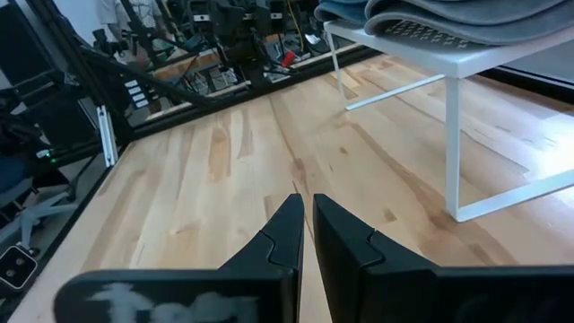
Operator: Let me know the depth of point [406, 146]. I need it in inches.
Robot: 15.5
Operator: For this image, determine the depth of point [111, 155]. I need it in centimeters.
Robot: 68.4
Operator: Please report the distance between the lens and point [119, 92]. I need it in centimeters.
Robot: 73.9
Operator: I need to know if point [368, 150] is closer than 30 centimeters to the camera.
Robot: no
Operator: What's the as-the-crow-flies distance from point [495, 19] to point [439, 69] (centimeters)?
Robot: 4.2
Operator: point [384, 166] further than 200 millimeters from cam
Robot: yes
